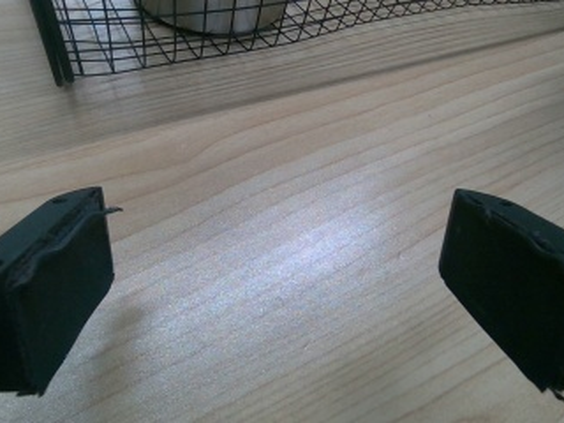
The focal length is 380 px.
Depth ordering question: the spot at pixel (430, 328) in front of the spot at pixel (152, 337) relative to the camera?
no

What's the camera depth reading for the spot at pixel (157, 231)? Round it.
0.13 m, roughly.

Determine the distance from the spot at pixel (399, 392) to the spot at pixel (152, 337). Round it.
approx 0.08 m

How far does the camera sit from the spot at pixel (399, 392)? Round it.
Looks like 0.12 m.

